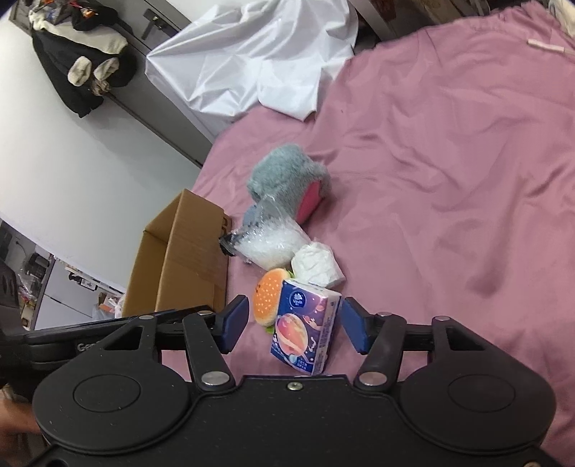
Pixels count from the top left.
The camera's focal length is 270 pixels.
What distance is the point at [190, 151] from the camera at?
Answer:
Approx. 156.6 centimetres
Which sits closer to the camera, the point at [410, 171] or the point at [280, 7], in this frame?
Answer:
The point at [410, 171]
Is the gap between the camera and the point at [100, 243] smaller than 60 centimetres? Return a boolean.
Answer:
False
